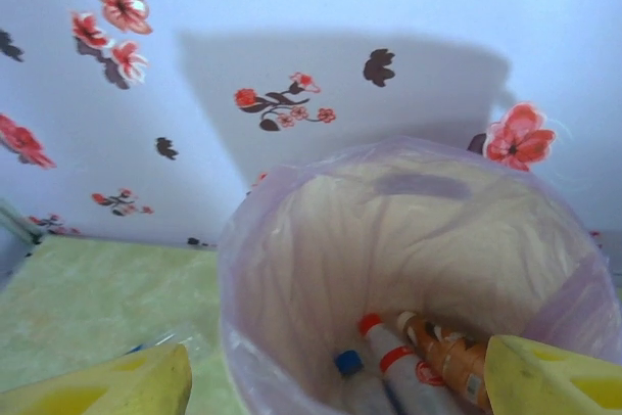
Q: Find: distance between gripper tips and the bin near (267,295). (in millimetres) Reply in plain English.
A: Measured from the fingertips, the bin near (267,295) is 263 millimeters away.
